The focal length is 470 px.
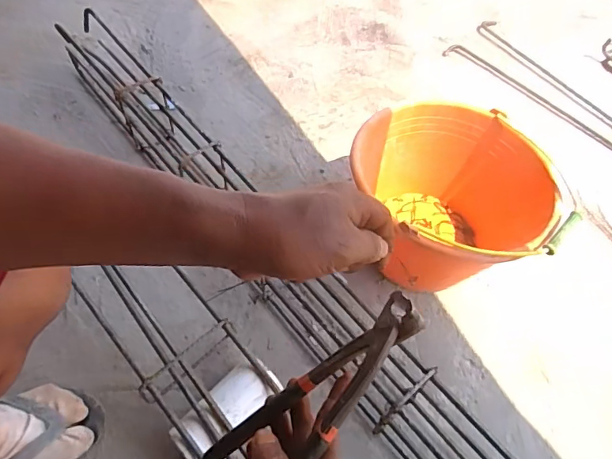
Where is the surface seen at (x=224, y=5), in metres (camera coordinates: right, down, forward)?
(-0.231, -0.630, 1.316)

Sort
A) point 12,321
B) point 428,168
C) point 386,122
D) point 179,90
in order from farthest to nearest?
point 179,90 → point 428,168 → point 386,122 → point 12,321

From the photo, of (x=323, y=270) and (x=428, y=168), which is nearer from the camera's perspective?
(x=323, y=270)

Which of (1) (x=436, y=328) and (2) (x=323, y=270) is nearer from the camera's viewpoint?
(2) (x=323, y=270)

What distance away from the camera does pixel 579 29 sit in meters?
1.364

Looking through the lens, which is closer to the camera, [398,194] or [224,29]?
[398,194]

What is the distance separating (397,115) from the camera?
0.800 metres

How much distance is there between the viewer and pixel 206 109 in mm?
1072

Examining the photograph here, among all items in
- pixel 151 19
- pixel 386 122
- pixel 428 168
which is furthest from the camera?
pixel 151 19

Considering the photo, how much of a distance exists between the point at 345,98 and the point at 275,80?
179 mm

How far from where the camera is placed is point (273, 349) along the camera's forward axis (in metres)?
0.791

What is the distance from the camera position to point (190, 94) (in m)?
1.085

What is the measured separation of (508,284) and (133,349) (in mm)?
674

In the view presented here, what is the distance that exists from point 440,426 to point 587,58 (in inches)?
44.10

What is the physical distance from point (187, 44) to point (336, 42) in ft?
1.278

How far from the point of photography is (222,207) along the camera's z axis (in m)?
0.274

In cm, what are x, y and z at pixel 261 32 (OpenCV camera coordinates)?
(-12.3, -54.4, 128.8)

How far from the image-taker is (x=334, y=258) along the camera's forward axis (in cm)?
28.8

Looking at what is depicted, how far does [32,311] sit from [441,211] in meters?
0.767

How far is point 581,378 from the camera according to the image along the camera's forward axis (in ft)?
2.594

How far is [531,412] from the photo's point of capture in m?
0.761

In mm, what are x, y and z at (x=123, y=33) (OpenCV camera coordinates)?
(-476, -511, 1219)

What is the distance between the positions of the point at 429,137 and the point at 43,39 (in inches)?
40.40
